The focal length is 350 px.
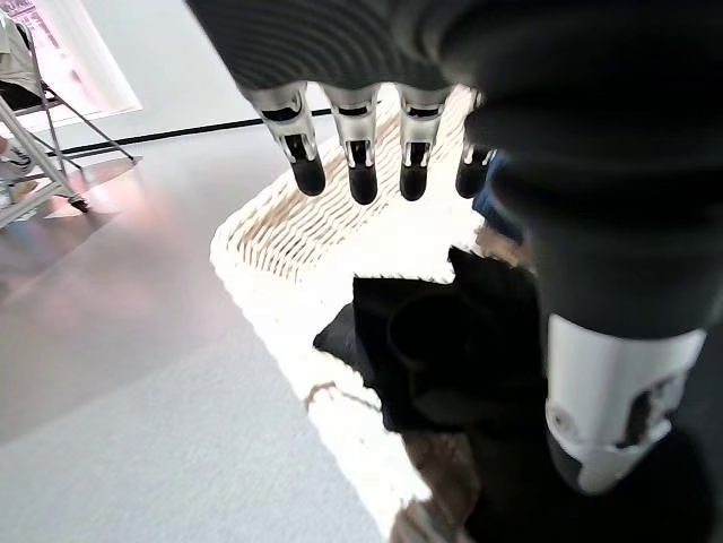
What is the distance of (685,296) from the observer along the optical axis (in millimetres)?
55

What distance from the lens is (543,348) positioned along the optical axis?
76 mm

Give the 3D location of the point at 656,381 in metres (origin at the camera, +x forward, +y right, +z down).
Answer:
(0.065, 0.052, 0.016)

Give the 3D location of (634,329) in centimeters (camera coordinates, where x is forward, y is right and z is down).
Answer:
(6.0, 4.5, 0.6)

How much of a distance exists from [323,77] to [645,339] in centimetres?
8.1

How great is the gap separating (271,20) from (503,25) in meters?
0.043

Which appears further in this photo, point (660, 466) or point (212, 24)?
point (660, 466)

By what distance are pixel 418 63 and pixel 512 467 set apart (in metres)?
0.124

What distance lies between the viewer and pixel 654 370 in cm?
6.3

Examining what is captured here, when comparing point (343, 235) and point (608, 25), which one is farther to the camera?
point (343, 235)

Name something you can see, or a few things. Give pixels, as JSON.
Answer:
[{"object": "folding chair", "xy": [20, 96]}]

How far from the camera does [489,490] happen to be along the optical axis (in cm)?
12.9

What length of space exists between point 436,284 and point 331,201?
0.553 feet

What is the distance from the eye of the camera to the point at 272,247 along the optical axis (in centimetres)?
28.5

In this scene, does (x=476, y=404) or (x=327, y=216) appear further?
(x=327, y=216)

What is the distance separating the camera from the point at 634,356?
0.063m

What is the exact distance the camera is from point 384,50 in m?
0.067

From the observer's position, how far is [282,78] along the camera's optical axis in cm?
7.9
